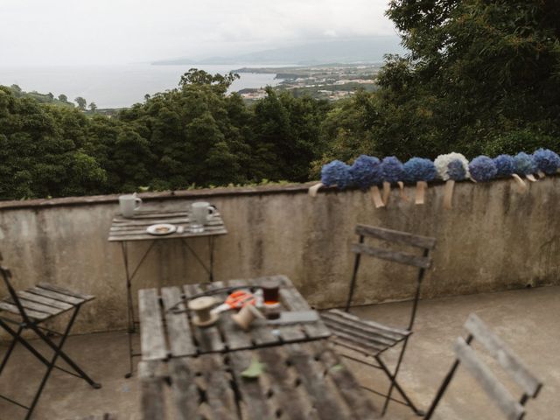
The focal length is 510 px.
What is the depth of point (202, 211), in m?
3.439
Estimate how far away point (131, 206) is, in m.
3.609
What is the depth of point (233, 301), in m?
2.479
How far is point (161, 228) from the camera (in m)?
3.330
